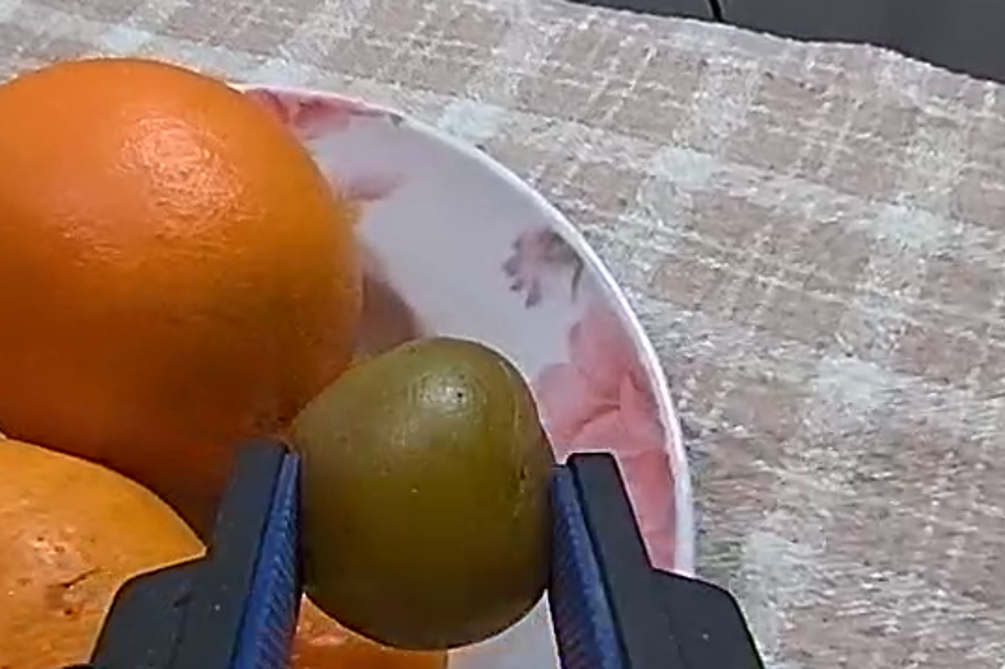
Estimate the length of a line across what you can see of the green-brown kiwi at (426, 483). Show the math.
Physical size ≈ 3.4 cm
Endpoints: (414, 341), (441, 649)
Apparent size = √((441 - 414)² + (649 - 341)²) = 309 px
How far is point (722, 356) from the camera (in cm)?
19.9
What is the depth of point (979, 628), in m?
0.156
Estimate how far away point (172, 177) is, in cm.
15.4
